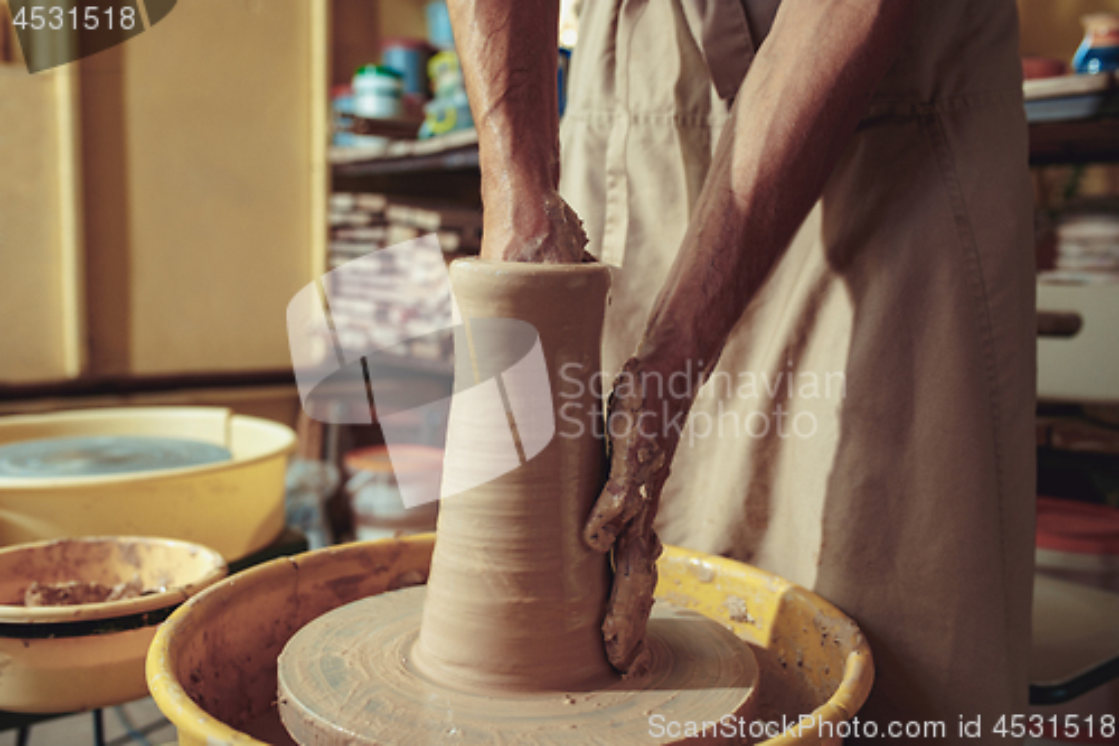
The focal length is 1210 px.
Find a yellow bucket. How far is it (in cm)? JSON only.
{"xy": [323, 581], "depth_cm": 94.4}
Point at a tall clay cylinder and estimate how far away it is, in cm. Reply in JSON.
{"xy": [522, 485], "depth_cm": 77.0}
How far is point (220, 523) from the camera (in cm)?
118.5
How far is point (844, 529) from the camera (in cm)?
90.8
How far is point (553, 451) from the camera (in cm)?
77.2
